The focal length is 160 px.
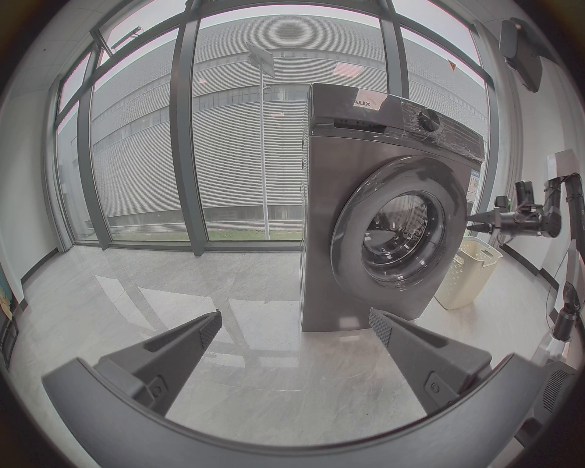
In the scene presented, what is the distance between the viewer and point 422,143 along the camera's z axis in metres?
0.281

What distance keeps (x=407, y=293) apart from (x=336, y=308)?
0.285 meters

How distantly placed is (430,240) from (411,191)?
22.4cm

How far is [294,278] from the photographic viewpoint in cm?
94.0

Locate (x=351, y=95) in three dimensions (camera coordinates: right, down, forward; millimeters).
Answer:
(124, -289, 253)

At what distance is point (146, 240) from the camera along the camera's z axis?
1.250 m

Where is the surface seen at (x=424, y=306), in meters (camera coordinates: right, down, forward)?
(0.608, 0.335, 0.554)

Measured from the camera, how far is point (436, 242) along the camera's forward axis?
411 mm

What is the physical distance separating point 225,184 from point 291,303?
2.987ft

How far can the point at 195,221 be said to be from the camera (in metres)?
1.074

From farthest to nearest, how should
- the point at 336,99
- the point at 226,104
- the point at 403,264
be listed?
the point at 226,104, the point at 403,264, the point at 336,99

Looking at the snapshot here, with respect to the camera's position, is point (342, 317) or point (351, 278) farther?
point (342, 317)

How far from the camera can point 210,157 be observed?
0.982m

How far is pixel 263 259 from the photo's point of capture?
3.708ft

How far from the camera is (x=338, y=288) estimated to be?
481mm

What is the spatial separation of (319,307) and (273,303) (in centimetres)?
32.3

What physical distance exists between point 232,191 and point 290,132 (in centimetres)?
57.7

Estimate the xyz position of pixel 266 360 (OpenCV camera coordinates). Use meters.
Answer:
(-0.098, 0.484, 0.502)

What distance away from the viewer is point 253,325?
64.5 cm

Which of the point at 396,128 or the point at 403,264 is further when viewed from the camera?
the point at 403,264

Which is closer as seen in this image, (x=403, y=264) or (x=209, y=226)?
(x=403, y=264)

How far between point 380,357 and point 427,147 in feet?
2.413

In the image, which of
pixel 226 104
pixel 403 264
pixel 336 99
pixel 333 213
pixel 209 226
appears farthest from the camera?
pixel 209 226
